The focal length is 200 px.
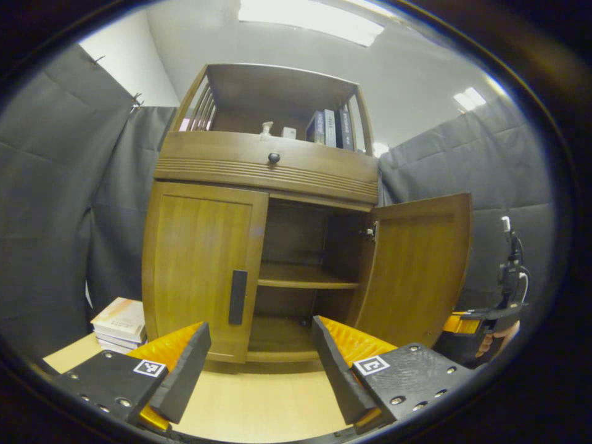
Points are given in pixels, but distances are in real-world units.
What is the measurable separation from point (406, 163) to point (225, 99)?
132.8cm

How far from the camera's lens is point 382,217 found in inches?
19.96

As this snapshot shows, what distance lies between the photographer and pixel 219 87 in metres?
0.664

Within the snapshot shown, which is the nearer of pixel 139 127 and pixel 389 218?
pixel 389 218

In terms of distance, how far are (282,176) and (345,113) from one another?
526mm

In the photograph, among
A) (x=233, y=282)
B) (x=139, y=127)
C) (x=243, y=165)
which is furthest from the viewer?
(x=139, y=127)

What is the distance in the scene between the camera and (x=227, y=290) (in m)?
0.451

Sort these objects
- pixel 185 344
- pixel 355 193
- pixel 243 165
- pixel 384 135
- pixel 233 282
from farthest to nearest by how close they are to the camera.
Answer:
pixel 384 135, pixel 355 193, pixel 243 165, pixel 233 282, pixel 185 344

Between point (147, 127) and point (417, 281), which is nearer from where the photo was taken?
point (417, 281)

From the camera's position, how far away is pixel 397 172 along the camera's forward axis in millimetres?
1289

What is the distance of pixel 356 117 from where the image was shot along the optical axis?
29.49 inches

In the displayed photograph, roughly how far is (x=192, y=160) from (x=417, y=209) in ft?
1.860

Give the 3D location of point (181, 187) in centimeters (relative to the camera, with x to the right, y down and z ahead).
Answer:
(-28.4, -10.1, 42.9)

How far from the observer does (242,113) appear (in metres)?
0.883

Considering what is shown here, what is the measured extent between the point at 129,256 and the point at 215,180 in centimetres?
85.9

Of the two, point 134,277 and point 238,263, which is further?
point 134,277

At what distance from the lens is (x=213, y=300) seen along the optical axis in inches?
17.31

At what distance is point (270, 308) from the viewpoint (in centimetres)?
85.1

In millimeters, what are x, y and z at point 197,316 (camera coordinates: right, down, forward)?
(-254, 294, 425)

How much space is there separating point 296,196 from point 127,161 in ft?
3.625

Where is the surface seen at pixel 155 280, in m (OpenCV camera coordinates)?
(-0.360, 0.179, 0.397)

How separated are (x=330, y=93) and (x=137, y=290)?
1.546 m

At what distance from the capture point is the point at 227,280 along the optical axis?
45.2cm
